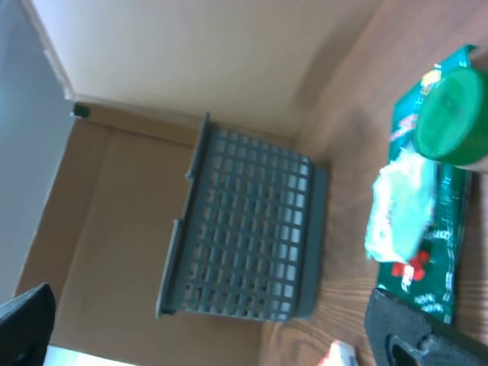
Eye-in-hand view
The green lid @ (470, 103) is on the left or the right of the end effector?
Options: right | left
right
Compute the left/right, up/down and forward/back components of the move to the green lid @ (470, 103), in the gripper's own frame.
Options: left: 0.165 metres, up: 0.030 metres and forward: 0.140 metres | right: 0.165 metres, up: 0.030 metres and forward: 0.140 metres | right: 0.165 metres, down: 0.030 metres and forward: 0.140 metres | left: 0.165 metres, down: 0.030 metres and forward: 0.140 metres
right: 0.165 metres, up: 0.030 metres and forward: 0.140 metres
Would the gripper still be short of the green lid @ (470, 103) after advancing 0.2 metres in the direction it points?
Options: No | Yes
No
